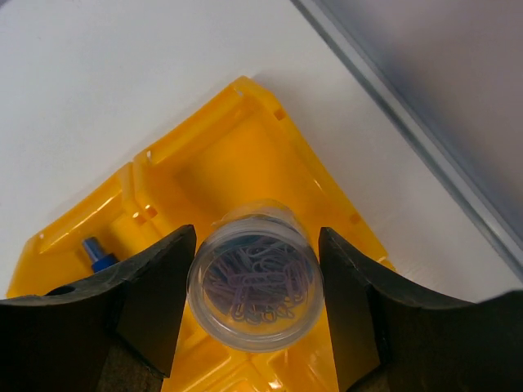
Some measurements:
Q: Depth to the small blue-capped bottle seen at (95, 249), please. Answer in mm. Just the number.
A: 284
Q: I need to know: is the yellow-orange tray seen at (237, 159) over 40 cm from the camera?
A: nope
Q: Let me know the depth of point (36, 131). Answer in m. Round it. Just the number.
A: 0.31
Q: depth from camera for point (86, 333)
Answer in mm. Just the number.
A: 62
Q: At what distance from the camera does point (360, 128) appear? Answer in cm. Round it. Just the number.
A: 30
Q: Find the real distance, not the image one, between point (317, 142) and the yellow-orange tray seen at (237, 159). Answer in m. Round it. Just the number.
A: 0.08
